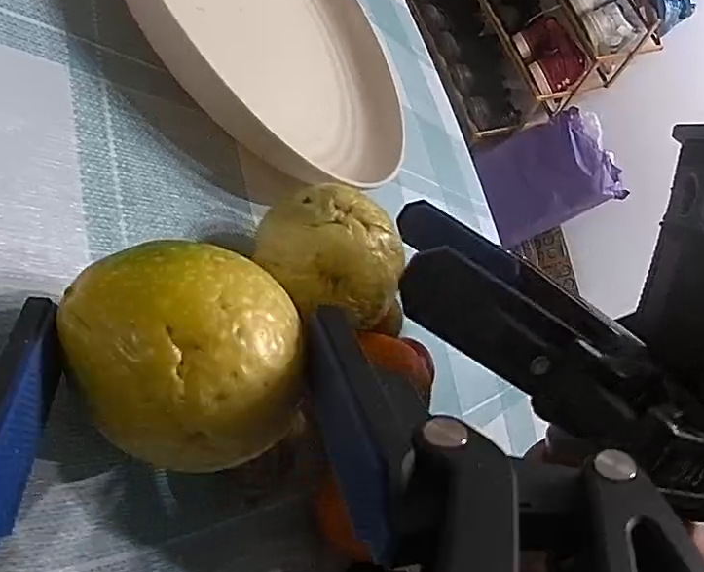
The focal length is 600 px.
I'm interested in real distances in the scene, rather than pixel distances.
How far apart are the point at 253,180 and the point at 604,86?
177.2 cm

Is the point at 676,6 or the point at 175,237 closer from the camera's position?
the point at 175,237

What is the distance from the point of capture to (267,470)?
175mm

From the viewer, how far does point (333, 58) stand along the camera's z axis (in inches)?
12.45

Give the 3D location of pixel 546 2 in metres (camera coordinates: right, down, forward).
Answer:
(0.647, -0.810, 1.639)

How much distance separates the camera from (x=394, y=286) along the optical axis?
7.31 inches

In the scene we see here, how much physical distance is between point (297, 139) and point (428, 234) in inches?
2.73

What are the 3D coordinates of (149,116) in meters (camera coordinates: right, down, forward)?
(-0.064, -0.054, 0.178)

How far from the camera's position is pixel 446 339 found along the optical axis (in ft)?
0.499

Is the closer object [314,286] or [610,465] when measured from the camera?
[610,465]

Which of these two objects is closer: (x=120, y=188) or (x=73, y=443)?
(x=73, y=443)

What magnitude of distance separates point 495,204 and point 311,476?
152.1 centimetres

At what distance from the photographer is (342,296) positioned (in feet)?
0.571

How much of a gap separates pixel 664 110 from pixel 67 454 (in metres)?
1.954

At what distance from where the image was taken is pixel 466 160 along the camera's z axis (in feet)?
1.711

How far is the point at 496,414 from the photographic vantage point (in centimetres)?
38.0

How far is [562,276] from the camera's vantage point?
176.0 cm

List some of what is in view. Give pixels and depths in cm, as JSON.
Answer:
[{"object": "large yellow-green guava", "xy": [181, 368], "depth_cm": 10.2}]
